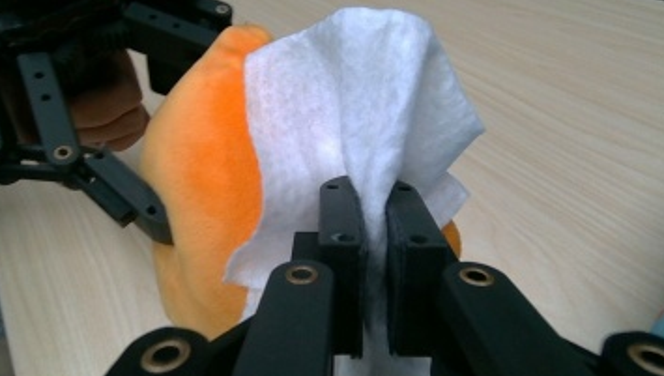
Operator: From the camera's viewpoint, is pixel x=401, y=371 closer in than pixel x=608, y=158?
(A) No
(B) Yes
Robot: B
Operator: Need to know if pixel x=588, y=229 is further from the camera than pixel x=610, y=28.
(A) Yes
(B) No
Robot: B
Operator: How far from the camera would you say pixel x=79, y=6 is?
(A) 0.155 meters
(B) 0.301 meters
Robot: A
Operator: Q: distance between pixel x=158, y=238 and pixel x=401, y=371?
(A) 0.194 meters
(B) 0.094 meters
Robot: B
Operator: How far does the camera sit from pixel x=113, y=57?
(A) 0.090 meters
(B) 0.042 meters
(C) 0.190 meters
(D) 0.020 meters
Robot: C
